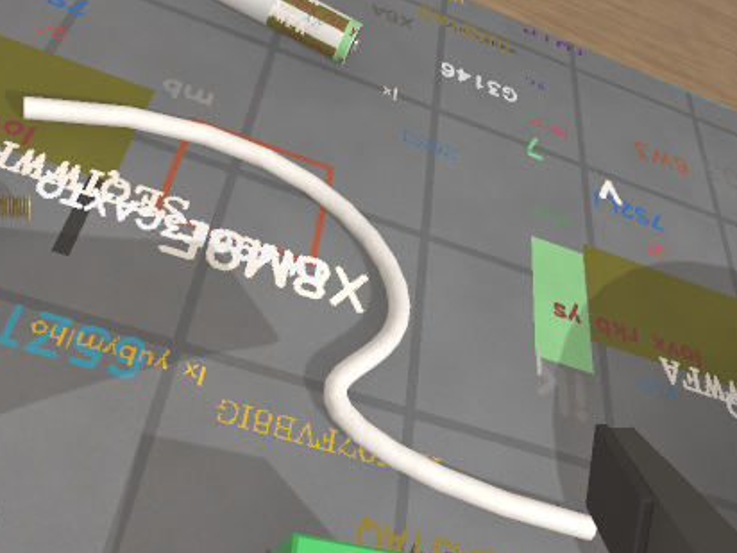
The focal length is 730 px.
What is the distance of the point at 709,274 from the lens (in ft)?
0.82

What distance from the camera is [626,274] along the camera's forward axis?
0.772ft

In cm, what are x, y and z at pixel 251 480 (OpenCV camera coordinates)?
(-2.5, 4.3, 15.3)

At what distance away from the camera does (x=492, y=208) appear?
230 millimetres

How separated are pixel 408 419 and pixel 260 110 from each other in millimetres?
103

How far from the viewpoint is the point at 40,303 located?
6.21 inches

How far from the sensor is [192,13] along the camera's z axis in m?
0.23

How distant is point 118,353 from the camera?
6.21 inches

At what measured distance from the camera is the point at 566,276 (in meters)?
0.22

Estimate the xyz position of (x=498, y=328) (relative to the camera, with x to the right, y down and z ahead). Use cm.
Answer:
(3.6, 1.4, 20.2)

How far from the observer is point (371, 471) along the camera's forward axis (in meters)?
0.16
